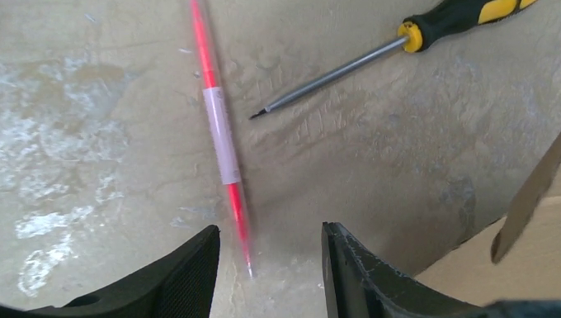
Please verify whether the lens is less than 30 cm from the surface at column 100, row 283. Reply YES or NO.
YES

